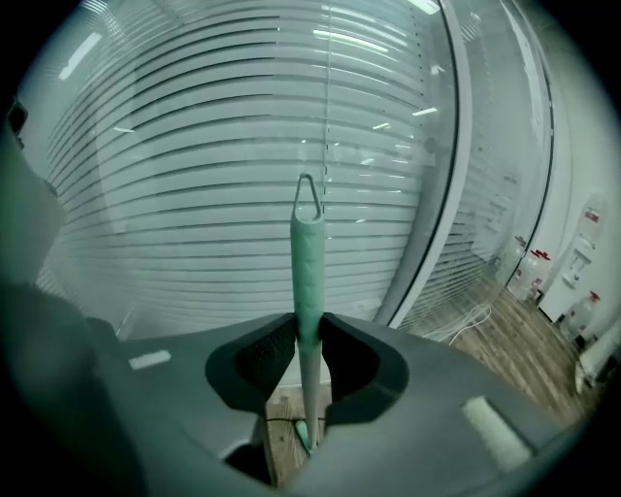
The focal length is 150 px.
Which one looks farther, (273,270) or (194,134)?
(273,270)

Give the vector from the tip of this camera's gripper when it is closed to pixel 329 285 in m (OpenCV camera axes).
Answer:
(0.038, 0.023, 0.144)

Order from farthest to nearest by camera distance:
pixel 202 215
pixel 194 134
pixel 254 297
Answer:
pixel 254 297 > pixel 202 215 > pixel 194 134

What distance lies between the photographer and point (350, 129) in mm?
142

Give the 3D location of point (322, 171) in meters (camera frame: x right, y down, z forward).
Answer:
(0.013, -0.083, 0.161)

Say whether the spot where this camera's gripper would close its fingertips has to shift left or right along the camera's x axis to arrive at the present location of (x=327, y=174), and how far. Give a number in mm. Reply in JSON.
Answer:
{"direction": "right", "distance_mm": 26}

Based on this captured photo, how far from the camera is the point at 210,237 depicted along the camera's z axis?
174mm

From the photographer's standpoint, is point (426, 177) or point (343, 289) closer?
point (426, 177)

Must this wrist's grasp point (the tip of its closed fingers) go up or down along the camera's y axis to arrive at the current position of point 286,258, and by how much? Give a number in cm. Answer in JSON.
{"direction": "up", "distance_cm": 3.0}

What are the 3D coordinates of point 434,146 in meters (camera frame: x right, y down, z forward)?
(0.170, -0.134, 0.145)

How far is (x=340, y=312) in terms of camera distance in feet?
0.968

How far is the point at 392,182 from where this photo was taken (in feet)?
0.587

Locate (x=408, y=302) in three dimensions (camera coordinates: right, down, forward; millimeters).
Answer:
(194, 119, 250)

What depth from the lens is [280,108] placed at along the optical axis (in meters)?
0.121

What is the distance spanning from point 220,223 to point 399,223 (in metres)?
0.259

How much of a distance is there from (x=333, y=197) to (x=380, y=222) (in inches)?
3.37

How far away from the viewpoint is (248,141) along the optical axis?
0.433 ft

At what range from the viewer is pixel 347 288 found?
0.263m

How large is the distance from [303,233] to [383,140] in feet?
0.550

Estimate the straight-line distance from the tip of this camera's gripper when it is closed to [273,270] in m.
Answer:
0.120

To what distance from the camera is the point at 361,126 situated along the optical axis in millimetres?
141

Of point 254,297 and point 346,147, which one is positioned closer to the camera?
point 346,147

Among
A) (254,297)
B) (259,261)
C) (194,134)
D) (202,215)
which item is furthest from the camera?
(254,297)

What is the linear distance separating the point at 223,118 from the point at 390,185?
0.721 feet

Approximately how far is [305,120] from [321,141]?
29 millimetres

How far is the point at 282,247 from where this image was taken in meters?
0.199

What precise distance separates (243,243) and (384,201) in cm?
20.4
